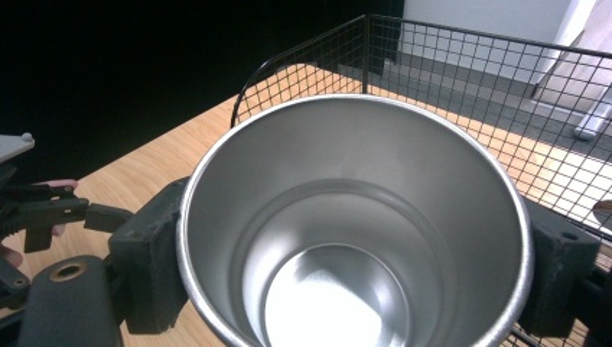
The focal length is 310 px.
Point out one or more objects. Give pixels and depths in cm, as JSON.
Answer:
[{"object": "cup", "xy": [352, 232], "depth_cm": 11.3}]

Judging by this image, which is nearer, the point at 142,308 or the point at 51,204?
the point at 142,308

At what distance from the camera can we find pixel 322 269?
0.11 metres

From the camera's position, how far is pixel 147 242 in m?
0.06

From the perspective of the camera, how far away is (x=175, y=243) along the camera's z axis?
69 mm

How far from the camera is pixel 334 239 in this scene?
11.5 cm

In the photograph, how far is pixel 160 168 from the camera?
449mm

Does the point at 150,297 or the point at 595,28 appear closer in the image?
the point at 150,297

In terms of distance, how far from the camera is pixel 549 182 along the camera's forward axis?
357 millimetres

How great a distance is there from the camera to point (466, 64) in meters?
1.63

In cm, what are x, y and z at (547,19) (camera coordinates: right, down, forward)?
(110.5, -70.0, 142.1)

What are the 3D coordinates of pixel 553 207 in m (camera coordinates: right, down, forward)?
(0.265, 0.037, 0.333)

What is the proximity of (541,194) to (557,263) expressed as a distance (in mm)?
352

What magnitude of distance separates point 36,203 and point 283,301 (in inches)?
10.68

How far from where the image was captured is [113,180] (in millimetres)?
442

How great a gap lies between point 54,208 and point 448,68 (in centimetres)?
182.6

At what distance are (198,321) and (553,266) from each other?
0.29 metres

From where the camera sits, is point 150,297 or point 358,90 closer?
point 150,297
